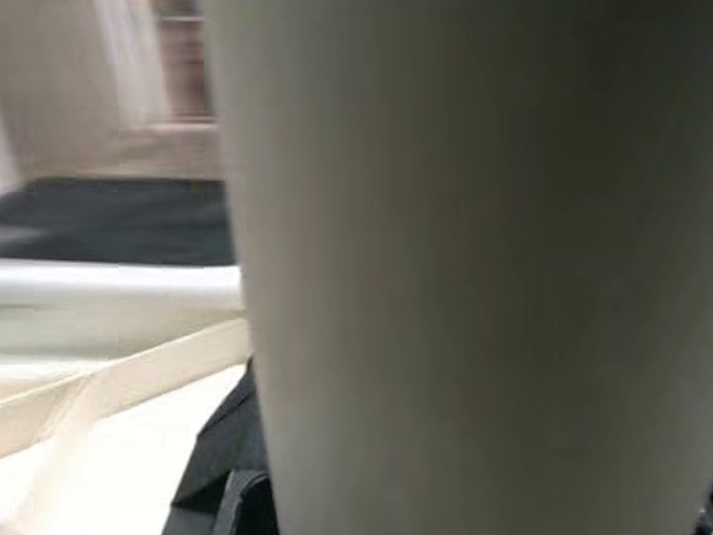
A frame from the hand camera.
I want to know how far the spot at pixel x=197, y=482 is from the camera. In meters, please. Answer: Somewhere near 0.065 meters.
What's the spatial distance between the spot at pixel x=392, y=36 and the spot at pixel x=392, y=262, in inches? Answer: Roughly 0.7 inches in a straight line.
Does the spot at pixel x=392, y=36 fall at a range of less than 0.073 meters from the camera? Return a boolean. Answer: true
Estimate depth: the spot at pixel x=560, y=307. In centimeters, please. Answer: About 4.4 centimeters.
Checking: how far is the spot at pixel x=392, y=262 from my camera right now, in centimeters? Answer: Around 4.5 centimeters.
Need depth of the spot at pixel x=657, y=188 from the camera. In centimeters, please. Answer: That's 3.9 centimeters.
